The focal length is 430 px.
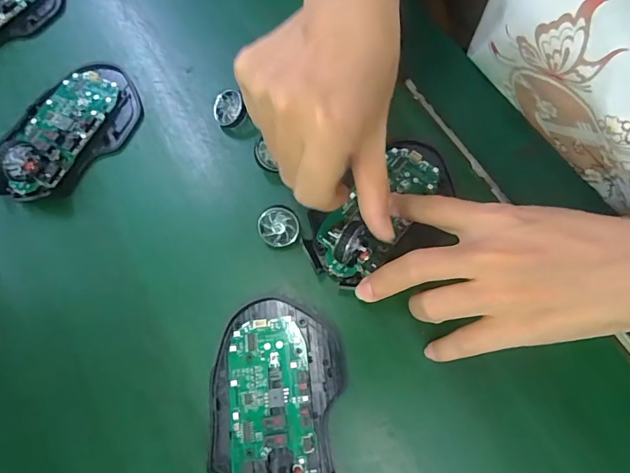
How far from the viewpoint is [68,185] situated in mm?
306

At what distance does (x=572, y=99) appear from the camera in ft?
0.745

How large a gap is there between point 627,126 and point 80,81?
14.05 inches

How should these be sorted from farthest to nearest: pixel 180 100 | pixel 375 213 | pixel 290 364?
1. pixel 180 100
2. pixel 290 364
3. pixel 375 213

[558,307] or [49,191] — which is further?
[49,191]

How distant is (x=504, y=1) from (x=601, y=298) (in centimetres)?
16.9

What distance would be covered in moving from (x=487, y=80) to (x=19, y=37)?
0.368 m

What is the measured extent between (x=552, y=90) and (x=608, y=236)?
95mm

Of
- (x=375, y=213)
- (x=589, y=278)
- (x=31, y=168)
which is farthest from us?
(x=31, y=168)

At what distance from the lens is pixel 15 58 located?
35.5 centimetres

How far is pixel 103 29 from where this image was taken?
35.9 cm

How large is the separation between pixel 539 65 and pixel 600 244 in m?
0.107

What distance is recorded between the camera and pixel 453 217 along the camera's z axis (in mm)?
231

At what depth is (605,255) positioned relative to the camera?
187 mm

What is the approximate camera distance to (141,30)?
0.354 m

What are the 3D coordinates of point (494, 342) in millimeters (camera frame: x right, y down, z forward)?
(92, 54, 214)

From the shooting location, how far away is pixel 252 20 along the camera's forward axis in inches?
14.17

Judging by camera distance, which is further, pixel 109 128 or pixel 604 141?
pixel 109 128

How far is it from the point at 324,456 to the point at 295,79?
19.8cm

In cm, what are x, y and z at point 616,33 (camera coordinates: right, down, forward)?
(14.1, -9.5, 19.2)

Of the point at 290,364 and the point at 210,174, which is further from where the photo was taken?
the point at 210,174

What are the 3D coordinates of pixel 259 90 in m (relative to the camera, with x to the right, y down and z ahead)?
(-0.025, -0.066, 0.199)

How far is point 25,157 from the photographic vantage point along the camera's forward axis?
0.296 m
